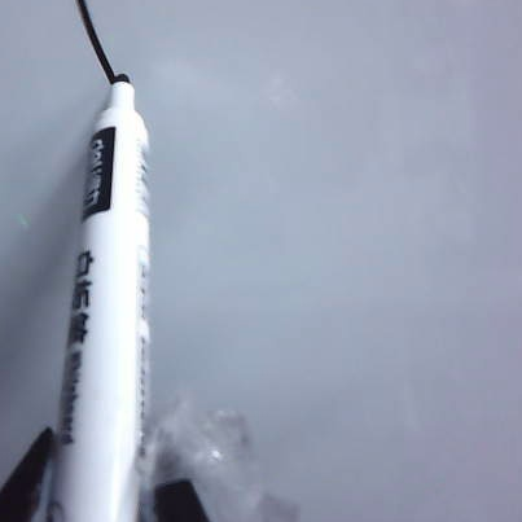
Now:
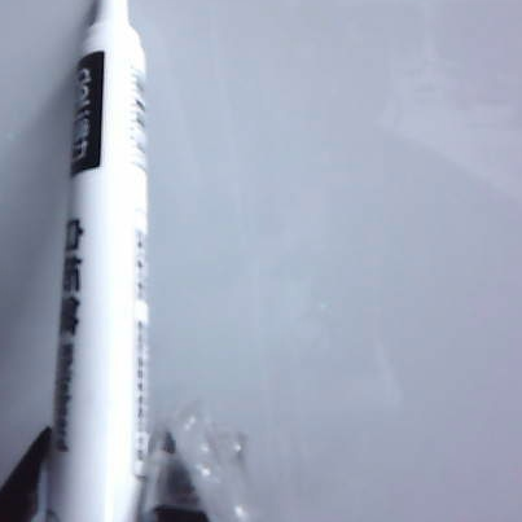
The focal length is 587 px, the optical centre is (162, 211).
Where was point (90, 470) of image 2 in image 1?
moved
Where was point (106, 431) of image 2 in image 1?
moved
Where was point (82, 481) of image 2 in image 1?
moved
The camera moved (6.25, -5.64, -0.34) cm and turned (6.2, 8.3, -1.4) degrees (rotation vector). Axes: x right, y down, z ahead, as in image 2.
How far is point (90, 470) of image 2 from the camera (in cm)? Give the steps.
Match in image 1: it moved, so can't triangulate
Depth ≈ 8.1 cm
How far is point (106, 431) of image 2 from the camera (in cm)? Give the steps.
Match in image 1: it moved, so can't triangulate
Depth ≈ 8.4 cm
